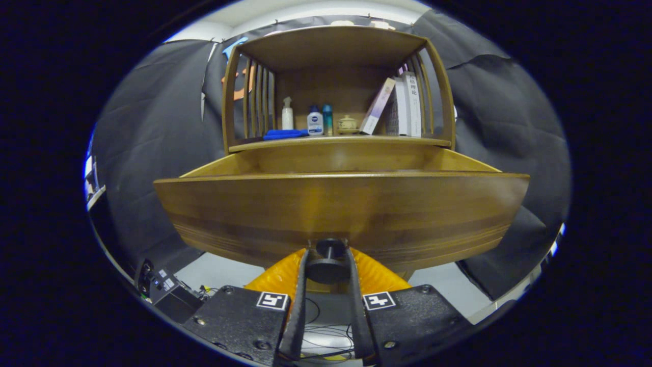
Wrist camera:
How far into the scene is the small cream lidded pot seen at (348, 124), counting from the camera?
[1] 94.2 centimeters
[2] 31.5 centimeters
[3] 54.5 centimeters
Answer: [3]
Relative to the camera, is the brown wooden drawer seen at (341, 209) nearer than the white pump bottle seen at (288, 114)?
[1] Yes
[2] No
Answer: [1]
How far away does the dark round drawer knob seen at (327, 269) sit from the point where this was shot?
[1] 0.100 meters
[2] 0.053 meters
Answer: [1]
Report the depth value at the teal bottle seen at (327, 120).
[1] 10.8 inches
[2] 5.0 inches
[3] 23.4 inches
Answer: [3]
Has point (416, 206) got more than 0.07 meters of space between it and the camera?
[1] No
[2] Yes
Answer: [2]
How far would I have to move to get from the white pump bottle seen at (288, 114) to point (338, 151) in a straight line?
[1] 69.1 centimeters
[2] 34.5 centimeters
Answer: [2]
